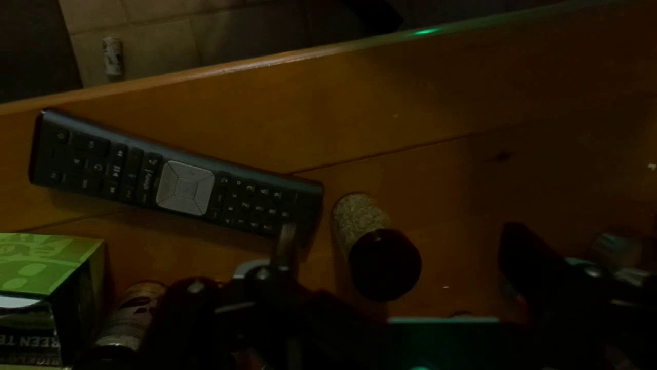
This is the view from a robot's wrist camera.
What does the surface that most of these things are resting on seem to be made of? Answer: It seems to be made of wood.
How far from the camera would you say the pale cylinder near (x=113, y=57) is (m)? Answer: about 1.035 m
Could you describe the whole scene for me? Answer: This is a dim view looking down at a brown wooden surface with a black remote, a speckled cylinder with a dark end and a green box on it. Dark gripper parts show along the bottom edge. Past the far edge of the surface, a tiled floor is visible with a small pale cylinder on it.
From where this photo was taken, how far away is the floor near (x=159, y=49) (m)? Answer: about 1.070 m
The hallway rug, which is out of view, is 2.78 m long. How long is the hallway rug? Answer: 2.78 m
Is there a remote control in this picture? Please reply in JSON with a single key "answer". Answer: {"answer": "yes"}
